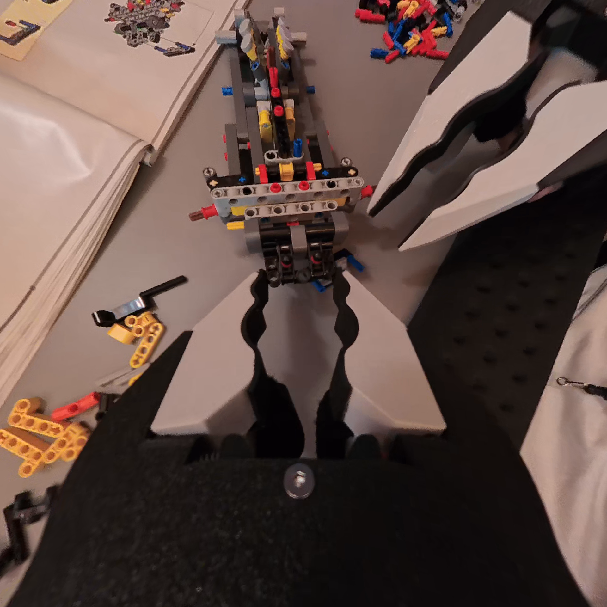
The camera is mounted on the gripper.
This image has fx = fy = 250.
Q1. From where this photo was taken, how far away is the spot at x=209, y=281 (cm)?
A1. About 18.3 cm.

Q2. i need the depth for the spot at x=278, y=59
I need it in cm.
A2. I'd estimate 17.3 cm.

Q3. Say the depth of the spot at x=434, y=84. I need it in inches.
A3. About 5.2 in from the camera.

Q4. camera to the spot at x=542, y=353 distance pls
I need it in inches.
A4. Somewhere near 7.0 in.

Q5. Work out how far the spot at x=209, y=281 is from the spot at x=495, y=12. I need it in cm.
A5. About 20.7 cm apart.

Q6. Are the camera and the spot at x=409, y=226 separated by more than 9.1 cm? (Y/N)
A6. Y.

